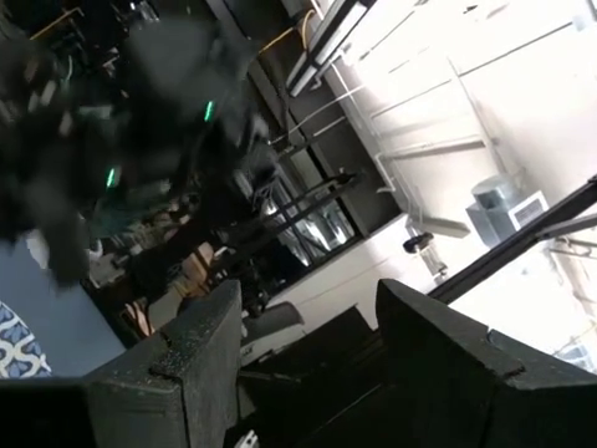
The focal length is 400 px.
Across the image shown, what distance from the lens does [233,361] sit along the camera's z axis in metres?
0.091

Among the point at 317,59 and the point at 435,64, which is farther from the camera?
the point at 317,59

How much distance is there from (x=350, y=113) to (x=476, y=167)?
1.576 metres

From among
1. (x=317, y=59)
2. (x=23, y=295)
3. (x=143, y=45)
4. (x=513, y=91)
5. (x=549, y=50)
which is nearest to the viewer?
(x=143, y=45)

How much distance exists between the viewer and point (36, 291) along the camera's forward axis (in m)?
0.589

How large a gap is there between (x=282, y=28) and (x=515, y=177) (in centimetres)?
267.5

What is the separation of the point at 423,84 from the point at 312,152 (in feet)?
4.419

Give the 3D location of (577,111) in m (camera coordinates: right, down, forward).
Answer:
(1.756, -0.710, 2.640)

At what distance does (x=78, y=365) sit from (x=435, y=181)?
166.80 inches

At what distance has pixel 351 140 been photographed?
4.647 m

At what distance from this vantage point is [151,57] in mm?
239

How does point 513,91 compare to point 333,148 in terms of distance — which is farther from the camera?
point 333,148

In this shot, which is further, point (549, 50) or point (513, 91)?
point (513, 91)

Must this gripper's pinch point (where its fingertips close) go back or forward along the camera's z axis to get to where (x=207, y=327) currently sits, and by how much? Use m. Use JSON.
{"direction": "back", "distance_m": 0.035}

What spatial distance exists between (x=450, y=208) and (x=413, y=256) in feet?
2.206

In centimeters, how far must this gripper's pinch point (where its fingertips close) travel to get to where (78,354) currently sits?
62.4

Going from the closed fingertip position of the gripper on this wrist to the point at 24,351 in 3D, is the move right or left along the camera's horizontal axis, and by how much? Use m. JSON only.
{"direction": "left", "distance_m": 0.327}

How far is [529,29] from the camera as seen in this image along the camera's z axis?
2.557 m

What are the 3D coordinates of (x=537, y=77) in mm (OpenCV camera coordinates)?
(1559, -955, 2722)

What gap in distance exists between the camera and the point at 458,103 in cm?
349.1

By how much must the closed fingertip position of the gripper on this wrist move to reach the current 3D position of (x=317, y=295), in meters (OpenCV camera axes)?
(0.192, 0.729, 4.127)

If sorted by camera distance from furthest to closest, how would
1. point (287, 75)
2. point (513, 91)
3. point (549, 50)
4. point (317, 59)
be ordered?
1. point (287, 75)
2. point (317, 59)
3. point (513, 91)
4. point (549, 50)

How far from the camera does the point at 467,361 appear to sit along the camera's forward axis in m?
0.067

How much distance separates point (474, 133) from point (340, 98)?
165.3 cm

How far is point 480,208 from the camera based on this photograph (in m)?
3.627

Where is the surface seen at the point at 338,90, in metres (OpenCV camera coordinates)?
(0.454, -1.529, 4.652)

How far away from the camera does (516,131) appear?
3164mm
